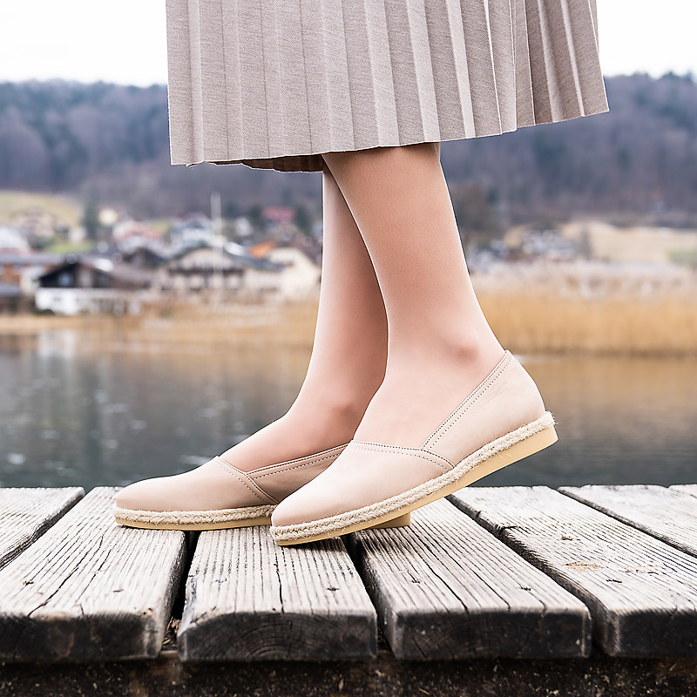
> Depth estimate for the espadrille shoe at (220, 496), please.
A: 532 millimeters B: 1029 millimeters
B
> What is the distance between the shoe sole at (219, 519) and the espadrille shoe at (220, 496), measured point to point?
20 millimeters
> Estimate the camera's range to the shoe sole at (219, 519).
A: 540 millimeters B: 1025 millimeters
B
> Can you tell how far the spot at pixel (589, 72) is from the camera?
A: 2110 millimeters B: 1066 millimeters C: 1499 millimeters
B
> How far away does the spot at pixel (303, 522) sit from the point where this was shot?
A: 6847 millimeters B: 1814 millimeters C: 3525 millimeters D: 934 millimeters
D
